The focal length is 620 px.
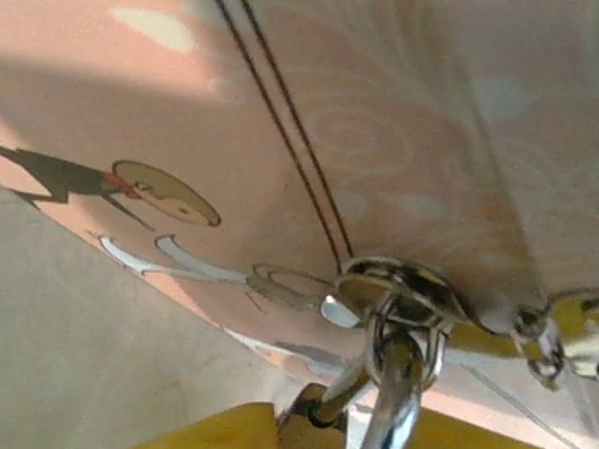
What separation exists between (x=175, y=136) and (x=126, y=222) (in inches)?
1.04

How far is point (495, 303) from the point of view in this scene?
7.9cm

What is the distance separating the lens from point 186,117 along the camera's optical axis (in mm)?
66

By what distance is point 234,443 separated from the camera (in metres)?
0.08

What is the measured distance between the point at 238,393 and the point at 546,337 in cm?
7.4

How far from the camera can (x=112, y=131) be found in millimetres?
72

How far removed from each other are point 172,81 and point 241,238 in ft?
0.11

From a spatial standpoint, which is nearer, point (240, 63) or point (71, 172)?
point (240, 63)

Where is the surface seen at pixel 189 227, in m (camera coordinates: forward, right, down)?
(0.089, -0.016, 0.000)

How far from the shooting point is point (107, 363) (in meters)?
0.10

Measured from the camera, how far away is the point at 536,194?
5.8 cm

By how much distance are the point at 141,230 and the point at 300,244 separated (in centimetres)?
2.5

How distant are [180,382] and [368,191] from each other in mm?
68

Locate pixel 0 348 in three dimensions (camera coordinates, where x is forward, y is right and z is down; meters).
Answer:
(0.088, -0.042, 0.017)

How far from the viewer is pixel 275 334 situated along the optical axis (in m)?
0.12

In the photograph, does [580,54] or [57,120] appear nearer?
[580,54]

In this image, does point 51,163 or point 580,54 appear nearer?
point 580,54

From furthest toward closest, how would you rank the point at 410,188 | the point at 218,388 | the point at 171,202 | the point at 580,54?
the point at 218,388
the point at 171,202
the point at 410,188
the point at 580,54

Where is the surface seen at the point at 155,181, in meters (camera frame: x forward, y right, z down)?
(0.080, -0.019, -0.006)

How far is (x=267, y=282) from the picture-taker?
101 mm

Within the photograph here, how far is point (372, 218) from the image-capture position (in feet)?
0.23

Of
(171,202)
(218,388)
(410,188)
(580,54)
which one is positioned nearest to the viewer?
(580,54)
